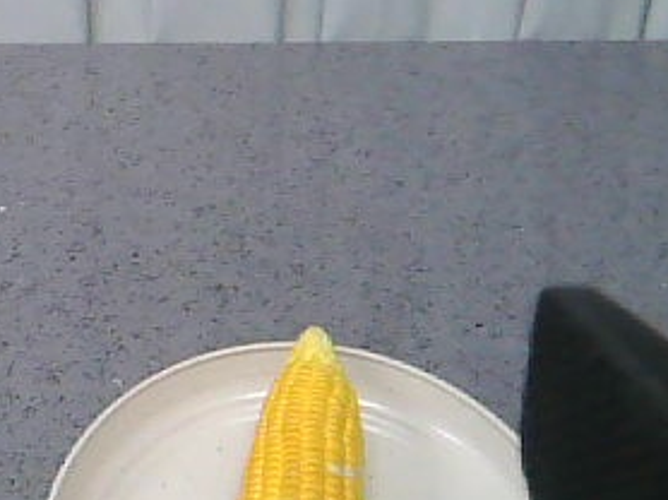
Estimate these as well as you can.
Estimate how far from the lens the spot at (241, 248) is. No need to be exact. Reply in plain English.
=> Somewhere near 0.61m.
Could you tell me how far apart the spot at (241, 248) and the spot at (520, 378) really are? No need to be exact. Reply in plain English.
=> 0.15m or so.
What's the range from the camera to the spot at (145, 412)? No need to be exact. Reply in plain English.
=> It's roughly 0.50m from the lens.
camera to the spot at (570, 378) distance pls
No need to be exact. Reply in plain English.
=> Maybe 0.11m.
